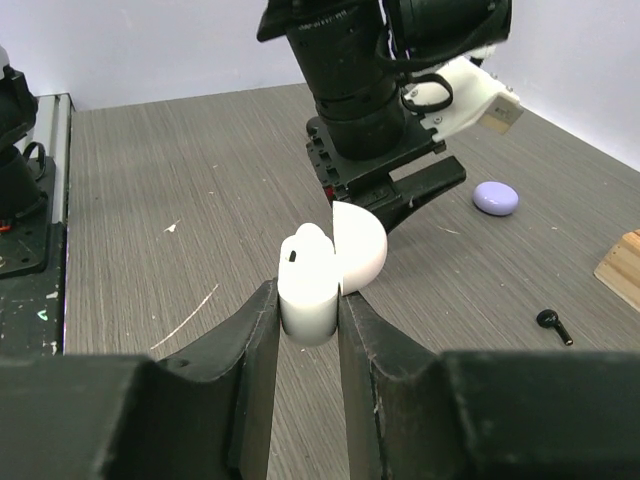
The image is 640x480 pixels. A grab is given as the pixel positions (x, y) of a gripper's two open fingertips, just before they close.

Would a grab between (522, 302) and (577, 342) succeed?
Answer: No

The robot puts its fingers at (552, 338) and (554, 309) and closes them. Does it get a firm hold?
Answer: Yes

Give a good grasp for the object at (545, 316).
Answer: [[543, 300], [553, 345]]

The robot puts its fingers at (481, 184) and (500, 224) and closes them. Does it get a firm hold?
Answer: Yes

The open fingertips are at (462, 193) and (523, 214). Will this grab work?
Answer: Yes

